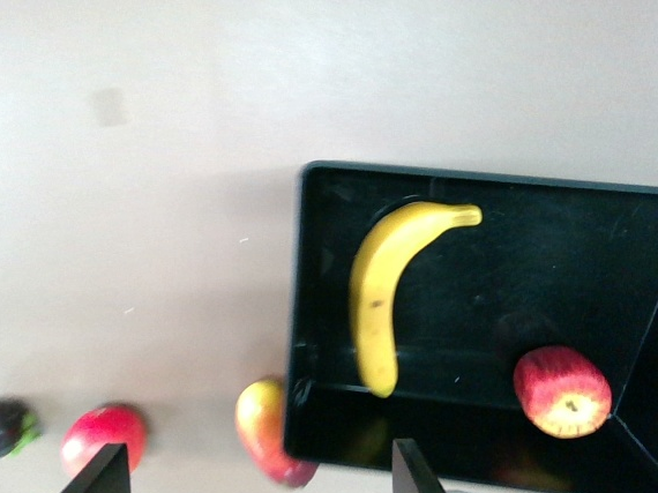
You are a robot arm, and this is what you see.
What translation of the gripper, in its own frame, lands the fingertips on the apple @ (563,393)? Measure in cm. 23.0 cm right, 4.4 cm down and 19.2 cm forward
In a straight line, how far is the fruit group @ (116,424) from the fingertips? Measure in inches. roughly 13.7 in
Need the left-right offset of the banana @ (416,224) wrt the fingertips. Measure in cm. 10.6 cm right
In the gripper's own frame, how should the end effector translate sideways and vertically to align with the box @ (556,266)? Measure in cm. 23.8 cm right and 5.7 cm up
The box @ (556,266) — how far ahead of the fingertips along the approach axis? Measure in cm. roughly 22.5 cm
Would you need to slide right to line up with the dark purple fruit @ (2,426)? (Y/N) N
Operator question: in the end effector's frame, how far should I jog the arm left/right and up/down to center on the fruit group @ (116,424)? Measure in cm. 17.1 cm left and 10.9 cm down
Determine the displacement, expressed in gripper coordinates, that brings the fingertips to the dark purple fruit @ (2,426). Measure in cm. 30.1 cm left, 12.0 cm down and 30.1 cm forward
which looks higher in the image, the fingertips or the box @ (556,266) the box @ (556,266)
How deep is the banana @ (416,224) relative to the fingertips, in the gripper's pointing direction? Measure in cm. roughly 19.0 cm
